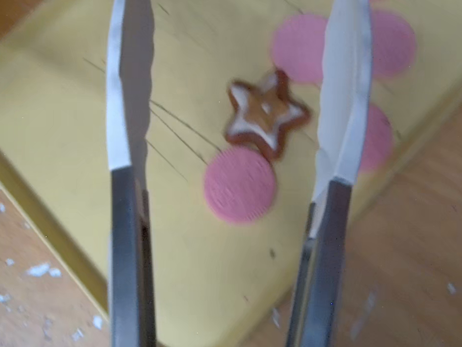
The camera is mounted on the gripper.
(1) Quick check: the pink cookie at (238, 176) wider than 80 mm?
Options: Yes | No
Solution: No
(2) What's the camera's distance to the pink cookie at (238, 176)?
Options: 1525 mm | 767 mm | 386 mm | 194 mm
Solution: 194 mm
